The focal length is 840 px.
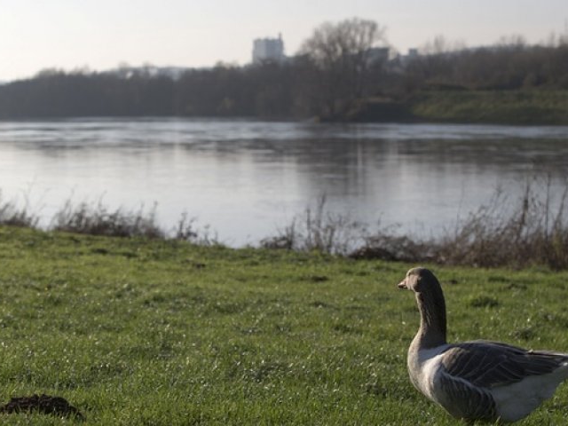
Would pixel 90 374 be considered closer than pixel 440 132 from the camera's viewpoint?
Yes

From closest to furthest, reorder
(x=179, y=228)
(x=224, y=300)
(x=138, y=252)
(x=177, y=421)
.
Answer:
1. (x=177, y=421)
2. (x=224, y=300)
3. (x=138, y=252)
4. (x=179, y=228)

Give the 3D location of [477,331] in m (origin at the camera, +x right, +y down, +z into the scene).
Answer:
(2.33, 1.43, 10.08)

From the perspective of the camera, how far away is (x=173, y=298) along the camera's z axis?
11.7m

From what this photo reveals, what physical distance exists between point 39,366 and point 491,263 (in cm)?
1269

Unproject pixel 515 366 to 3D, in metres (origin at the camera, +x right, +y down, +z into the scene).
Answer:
(1.54, 1.03, 5.59)

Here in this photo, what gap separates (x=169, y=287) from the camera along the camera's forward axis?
12632mm

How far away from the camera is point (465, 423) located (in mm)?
5987

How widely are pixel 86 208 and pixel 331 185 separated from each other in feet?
34.3

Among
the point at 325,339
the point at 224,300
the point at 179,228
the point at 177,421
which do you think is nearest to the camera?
the point at 177,421

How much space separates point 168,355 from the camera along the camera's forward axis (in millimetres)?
8158

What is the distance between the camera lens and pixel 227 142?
188ft

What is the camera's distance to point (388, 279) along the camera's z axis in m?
15.1

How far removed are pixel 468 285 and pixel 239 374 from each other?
7.57m

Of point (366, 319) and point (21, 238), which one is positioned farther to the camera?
point (21, 238)

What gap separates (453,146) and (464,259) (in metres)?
33.1

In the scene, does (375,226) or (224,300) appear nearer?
(224,300)

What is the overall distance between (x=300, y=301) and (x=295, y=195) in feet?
57.3

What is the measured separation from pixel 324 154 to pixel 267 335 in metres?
37.7

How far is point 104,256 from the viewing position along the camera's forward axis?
16.9 metres

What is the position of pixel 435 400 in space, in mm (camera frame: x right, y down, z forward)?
(1054, 1308, 5830)

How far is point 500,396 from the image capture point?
220 inches

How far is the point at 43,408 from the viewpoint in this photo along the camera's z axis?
19.0 feet
